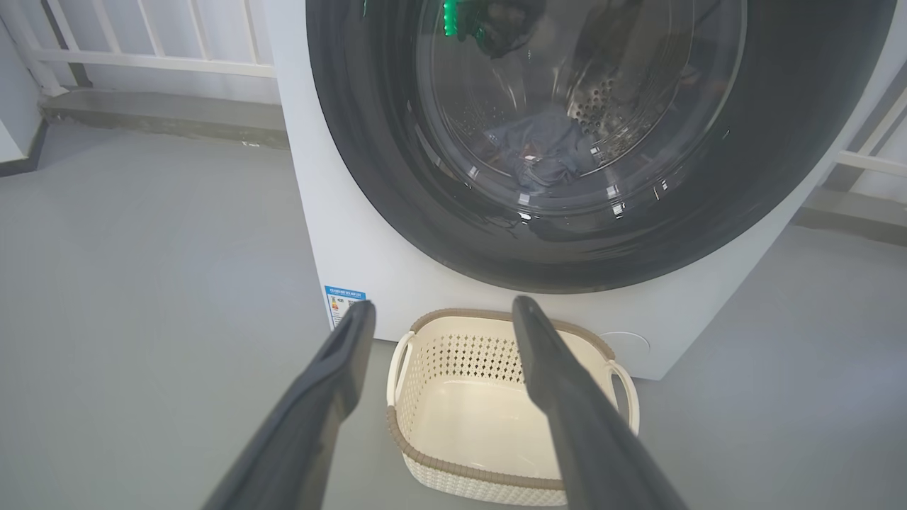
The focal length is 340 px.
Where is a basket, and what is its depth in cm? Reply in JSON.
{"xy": [468, 423], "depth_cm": 50.0}
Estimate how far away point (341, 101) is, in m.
0.322
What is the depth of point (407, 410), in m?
0.447
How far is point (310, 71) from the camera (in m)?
0.341
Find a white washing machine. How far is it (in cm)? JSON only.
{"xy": [565, 151], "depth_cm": 36.6}
